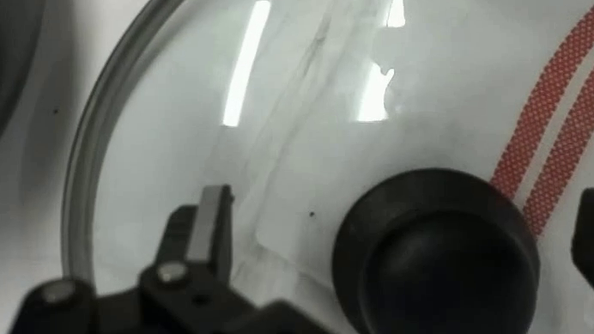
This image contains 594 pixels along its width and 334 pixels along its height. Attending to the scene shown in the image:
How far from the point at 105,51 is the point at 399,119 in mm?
114

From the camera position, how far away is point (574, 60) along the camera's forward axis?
20.6 cm

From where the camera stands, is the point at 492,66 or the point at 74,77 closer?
the point at 492,66

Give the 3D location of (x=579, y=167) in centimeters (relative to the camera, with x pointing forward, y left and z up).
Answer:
(20.9, -9.3, 0.0)

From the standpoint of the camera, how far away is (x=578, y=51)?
0.677 ft

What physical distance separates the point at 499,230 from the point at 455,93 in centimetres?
5.1

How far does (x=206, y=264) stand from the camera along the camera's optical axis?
0.401 feet

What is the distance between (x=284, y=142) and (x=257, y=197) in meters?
0.022

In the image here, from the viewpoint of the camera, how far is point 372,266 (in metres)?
0.182

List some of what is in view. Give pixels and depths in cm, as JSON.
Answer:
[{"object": "black knob", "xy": [445, 275], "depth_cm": 17.8}]

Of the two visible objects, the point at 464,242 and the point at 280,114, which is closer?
the point at 464,242

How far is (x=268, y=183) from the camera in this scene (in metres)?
0.225

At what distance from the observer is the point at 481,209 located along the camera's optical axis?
0.185 meters

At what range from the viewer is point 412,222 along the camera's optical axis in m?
0.182

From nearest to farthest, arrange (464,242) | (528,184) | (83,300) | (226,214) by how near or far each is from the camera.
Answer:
(83,300)
(226,214)
(464,242)
(528,184)

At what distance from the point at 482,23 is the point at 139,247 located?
0.147 metres

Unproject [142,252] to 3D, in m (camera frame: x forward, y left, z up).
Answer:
(0.237, 0.058, -0.032)

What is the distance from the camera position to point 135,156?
236 millimetres
